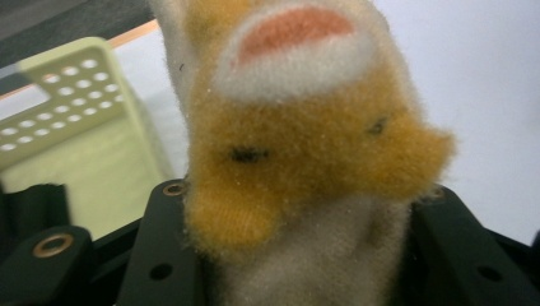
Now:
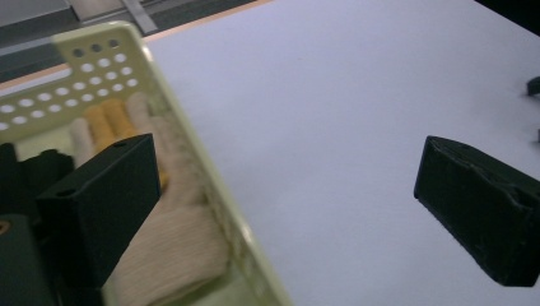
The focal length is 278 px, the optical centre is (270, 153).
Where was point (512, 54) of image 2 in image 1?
out of view
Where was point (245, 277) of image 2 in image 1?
out of view
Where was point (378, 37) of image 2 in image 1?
[415, 17]
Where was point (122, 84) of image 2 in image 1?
[110, 101]
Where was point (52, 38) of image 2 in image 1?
[19, 66]
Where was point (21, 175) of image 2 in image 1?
[8, 218]
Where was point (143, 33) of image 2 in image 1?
out of view
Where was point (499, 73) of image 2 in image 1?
out of view
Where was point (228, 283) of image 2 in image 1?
out of view
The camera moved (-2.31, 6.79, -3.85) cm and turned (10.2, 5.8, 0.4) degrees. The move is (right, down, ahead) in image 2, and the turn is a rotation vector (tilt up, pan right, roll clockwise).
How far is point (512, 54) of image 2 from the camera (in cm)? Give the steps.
Same point in image 1: out of view, so can't triangulate
Estimated depth ≈ 40.1 cm
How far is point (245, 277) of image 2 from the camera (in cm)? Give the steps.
Same point in image 1: out of view, so can't triangulate
Estimated depth ≈ 21.0 cm
